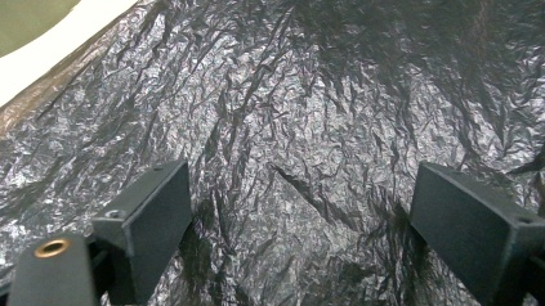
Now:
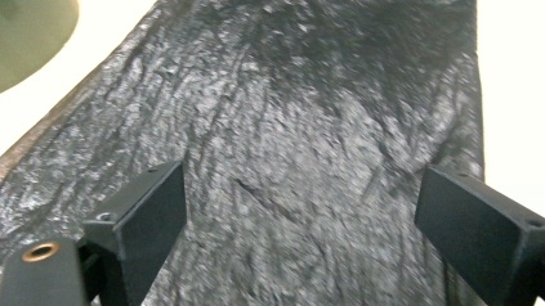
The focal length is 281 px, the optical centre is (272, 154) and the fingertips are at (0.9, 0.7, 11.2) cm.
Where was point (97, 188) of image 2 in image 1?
[102, 166]
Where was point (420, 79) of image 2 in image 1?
[509, 57]
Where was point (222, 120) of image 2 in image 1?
[259, 93]
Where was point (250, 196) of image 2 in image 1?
[294, 189]
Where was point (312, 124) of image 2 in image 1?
[372, 104]
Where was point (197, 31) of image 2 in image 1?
out of view
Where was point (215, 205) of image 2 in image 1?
[249, 198]
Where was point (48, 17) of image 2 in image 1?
out of view
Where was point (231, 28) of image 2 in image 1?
out of view
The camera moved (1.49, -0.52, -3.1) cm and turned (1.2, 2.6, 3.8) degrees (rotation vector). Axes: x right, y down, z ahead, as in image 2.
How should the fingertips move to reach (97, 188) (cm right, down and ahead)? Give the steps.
Match in image 1: (102, 166)
Lens distortion: small
Corrected for the turn = (102, 166) rotated by (-1.2, -2.6, -3.8) degrees = (85, 184)
Parallax in x = 85 - 97 = -12 px
Pixels from centre = 85 - 272 = -187 px
Depth = (focal length * move right - pixels from centre * move ahead) / parallax = (281 * 1.49 - (-187) * (-3.1)) / (-12) = (418.69 - 579.7) / (-12) = -161.01 / (-12) = 13.4 cm
Right of the camera = (x - centre x) * depth / focal length = (97 - 272) * 13.4 / 281 = -8.3 cm
Down from the camera = (y - centre y) * depth / focal length = (188 - 154) * 13.4 / 281 = 1.6 cm
Offset = (right, down, depth) - fingertips = (-8.3, 1.6, 13.4) - (0.9, 0.7, 11.2) = (-9.2, 0.9, 2.2) cm
Between the fingers? no
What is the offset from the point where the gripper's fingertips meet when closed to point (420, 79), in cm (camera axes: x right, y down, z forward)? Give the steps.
Match in image 1: (509, 57)
Lens distortion: small
Corrected for the turn = (509, 57) rotated by (-1.2, -2.6, -3.8) degrees = (480, 52)
Parallax in x = 480 - 420 = 60 px
Pixels from centre = 480 - 272 = 208 px
Depth = (focal length * move right - pixels from centre * move ahead) / parallax = (281 * 1.49 - 208 * (-3.1)) / 60 = (418.69 - (-644.8)) / 60 = 1063.49 / 60 = 17.7 cm
Right of the camera = (x - centre x) * depth / focal length = (420 - 272) * 17.7 / 281 = 9.3 cm
Down from the camera = (y - centre y) * depth / focal length = (79 - 154) * 17.7 / 281 = -4.7 cm
Offset = (right, down, depth) - fingertips = (9.3, -4.7, 17.7) - (0.9, 0.7, 11.2) = (8.4, -5.4, 6.5) cm
Between the fingers? no
